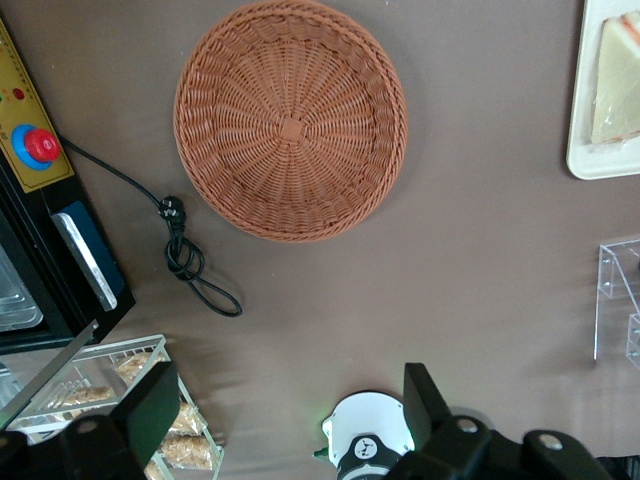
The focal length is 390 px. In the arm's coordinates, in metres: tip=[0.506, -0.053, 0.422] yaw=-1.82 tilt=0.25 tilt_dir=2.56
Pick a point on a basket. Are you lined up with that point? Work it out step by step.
Basket: at (290, 115)
Spot straight below the gripper: (335, 168)
Gap right in the image ≈ -0.060 m
Gap up in the image ≈ 0.070 m
Image right, in the arm's axes = (cos(yaw), sin(yaw)) = (cos(-1.82), sin(-1.82)) = (-0.247, -0.969)
Image up, in the arm's axes = (-sin(yaw), cos(yaw)) = (0.969, -0.247)
Move = gap right × image right + gap up × image up = -0.060 × (-0.247, -0.969) + 0.070 × (0.969, -0.247) = (0.083, 0.041) m
Target = tip + move = (0.506, -0.053) + (0.083, 0.041) = (0.589, -0.012) m
Length of the move = √(0.083² + 0.041²) = 0.093 m
Lined up (within 0.02 m)? 0.093 ≥ 0.02, so no
